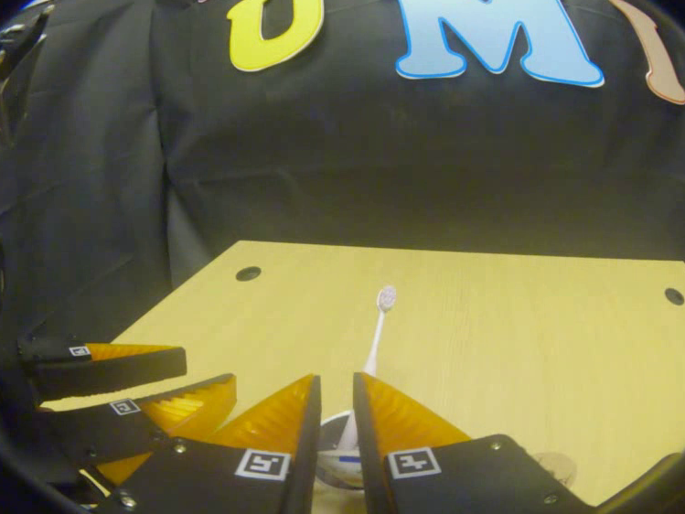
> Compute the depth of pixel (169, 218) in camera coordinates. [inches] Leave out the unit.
29
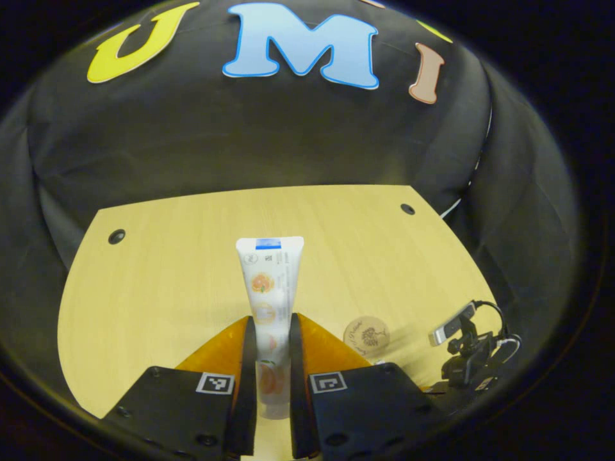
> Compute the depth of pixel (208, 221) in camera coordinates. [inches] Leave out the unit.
18
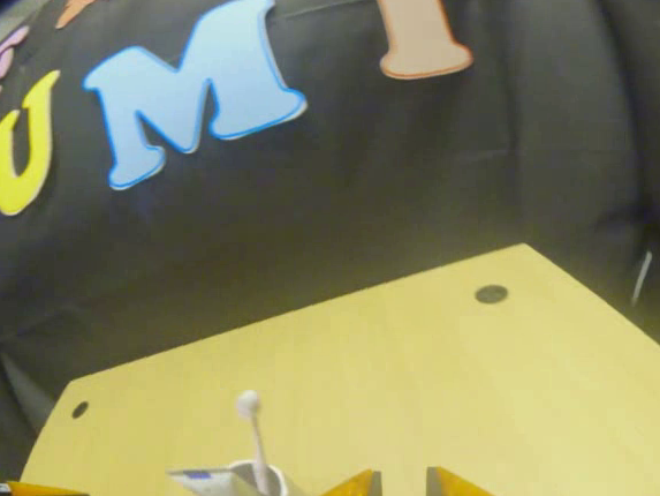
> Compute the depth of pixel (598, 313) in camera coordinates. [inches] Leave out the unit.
16
